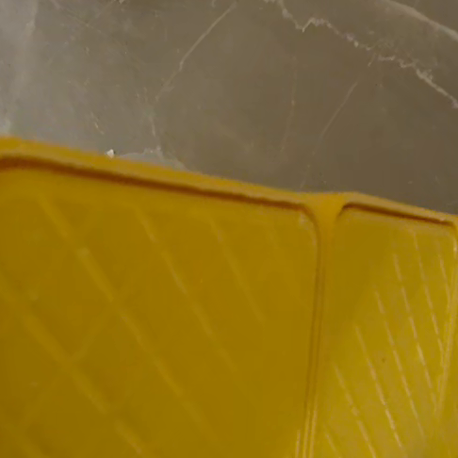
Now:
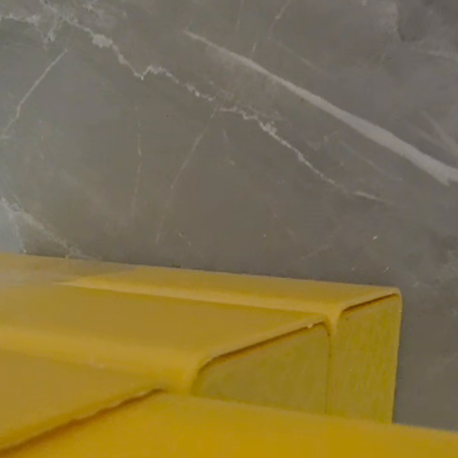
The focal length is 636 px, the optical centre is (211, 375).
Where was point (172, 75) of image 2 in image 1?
[333, 26]
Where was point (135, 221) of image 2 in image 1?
[281, 168]
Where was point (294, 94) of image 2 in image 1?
[455, 41]
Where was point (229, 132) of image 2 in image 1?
[384, 80]
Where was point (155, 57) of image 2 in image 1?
[317, 8]
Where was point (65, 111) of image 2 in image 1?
[225, 63]
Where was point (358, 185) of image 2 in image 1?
out of view
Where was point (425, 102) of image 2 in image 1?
out of view
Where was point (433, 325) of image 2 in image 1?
out of view
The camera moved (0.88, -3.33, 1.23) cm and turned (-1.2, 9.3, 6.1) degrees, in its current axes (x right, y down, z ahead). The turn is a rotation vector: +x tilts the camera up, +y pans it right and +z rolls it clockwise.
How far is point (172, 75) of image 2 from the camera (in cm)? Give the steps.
Same point in image 1: (333, 26)
Lens distortion: small, but non-square pixels can throw off triangulation
Depth by eye ≈ 26.5 cm
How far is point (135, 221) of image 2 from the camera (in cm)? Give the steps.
Same point in image 1: (281, 168)
Lens distortion: small, but non-square pixels can throw off triangulation
Depth by eye ≈ 28.7 cm
